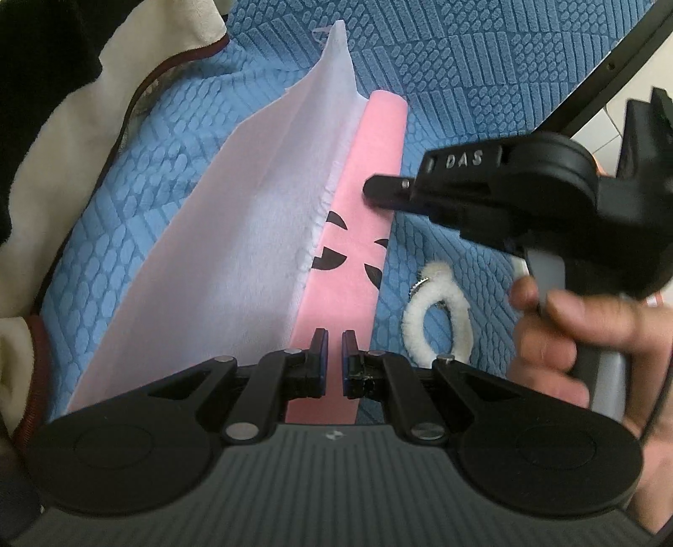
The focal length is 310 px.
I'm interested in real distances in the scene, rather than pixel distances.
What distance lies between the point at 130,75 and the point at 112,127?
41 millimetres

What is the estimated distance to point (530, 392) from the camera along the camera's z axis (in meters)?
0.07

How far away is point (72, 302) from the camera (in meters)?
0.12

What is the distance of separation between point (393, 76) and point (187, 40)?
0.678 ft

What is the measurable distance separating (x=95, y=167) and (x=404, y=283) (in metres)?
0.23

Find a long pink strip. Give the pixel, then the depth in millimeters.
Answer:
(361, 177), 208 millimeters

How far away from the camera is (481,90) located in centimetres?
27.6

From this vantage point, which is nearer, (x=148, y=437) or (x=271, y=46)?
(x=148, y=437)

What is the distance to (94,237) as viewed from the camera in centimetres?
13.9

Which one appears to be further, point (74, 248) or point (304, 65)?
point (304, 65)

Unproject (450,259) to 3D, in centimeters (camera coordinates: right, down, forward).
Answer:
(9.5, -0.7, 25.2)

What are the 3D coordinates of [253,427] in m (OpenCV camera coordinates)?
(-0.018, 0.034, 0.060)

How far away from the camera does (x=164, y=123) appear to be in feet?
0.60

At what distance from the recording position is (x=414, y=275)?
8.91 inches

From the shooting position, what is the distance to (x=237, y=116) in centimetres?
21.2

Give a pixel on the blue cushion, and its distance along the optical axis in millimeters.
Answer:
[483, 84], 271 millimeters

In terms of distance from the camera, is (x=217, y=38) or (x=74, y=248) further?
(x=217, y=38)

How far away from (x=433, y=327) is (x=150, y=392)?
18.7 centimetres

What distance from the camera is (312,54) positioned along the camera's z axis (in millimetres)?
259
